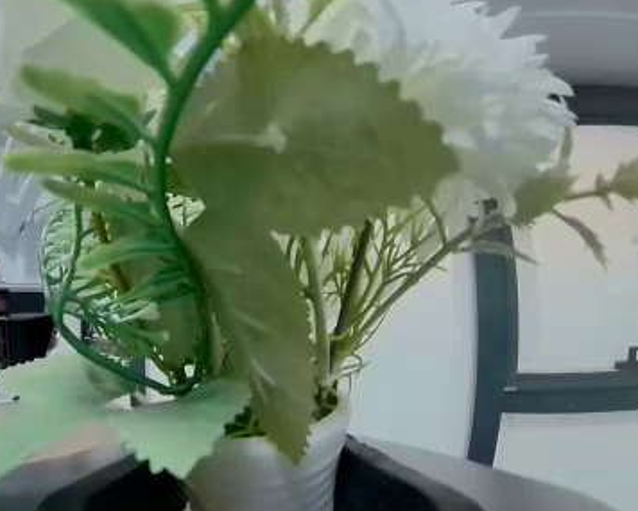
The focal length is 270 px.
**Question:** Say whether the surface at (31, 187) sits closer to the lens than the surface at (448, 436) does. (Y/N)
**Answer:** N.

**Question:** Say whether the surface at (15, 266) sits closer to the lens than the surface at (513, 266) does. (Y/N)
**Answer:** N.

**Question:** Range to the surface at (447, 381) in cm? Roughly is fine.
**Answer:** It's about 74 cm away.

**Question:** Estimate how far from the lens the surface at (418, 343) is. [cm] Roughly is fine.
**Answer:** I'd say 80 cm.

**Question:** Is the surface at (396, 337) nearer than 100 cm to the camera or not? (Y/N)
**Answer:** Y.

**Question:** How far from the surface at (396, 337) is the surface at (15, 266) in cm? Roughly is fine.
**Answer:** The distance is about 322 cm.

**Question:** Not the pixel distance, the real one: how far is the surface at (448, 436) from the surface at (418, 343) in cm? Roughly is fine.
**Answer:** Roughly 30 cm in a straight line.

